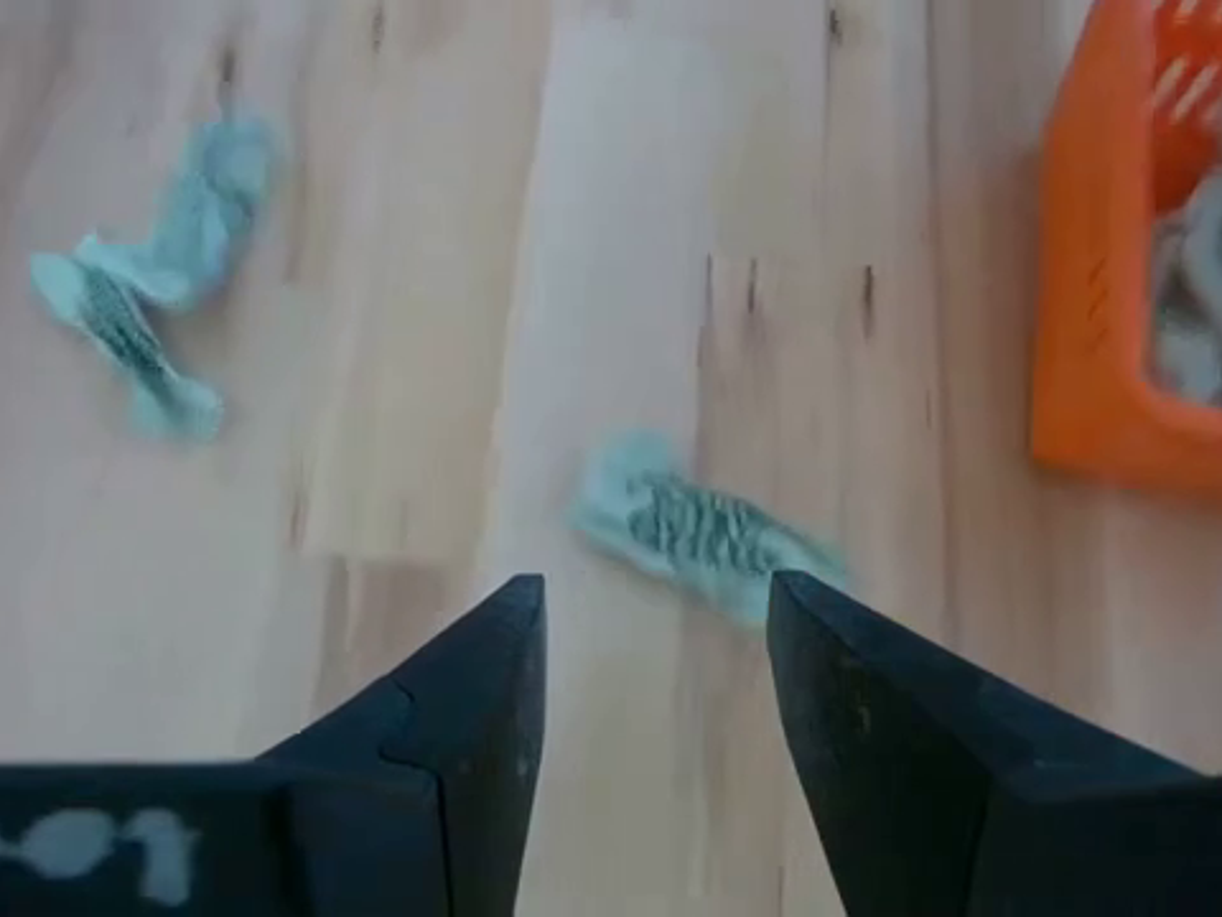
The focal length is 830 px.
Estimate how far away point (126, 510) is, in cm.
17.6
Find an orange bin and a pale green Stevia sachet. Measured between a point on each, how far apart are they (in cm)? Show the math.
Orange bin: at (1172, 52), depth ≈ 17.8 cm
Pale green Stevia sachet: at (696, 536), depth ≈ 16.4 cm
Gap in the image plane ≈ 14.9 cm
Depth gap = 17.8 - 16.4 = 1.4 cm
Straight-line distance = sqrt(gap in the image plane^2 + depth gap^2) = sqrt(14.9^2 + 1.4^2) = 15.0 cm
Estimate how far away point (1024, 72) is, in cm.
20.6
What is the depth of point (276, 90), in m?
0.207
